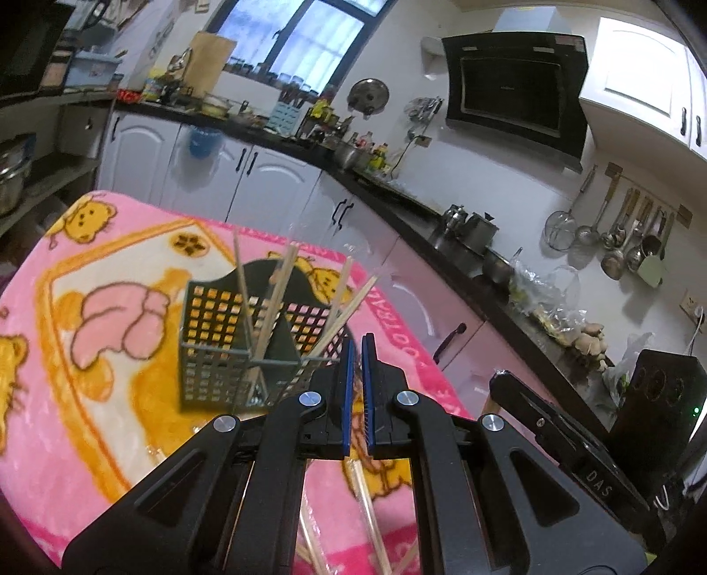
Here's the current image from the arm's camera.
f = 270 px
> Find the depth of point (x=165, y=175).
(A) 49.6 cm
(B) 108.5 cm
B
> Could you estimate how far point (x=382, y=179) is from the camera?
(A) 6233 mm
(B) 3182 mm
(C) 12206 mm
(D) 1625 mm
D
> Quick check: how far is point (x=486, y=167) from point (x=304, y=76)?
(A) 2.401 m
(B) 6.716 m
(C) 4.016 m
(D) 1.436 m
D
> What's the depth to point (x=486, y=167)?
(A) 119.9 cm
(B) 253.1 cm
A
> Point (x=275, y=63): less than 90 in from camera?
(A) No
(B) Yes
B
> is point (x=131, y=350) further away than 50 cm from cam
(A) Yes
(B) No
B
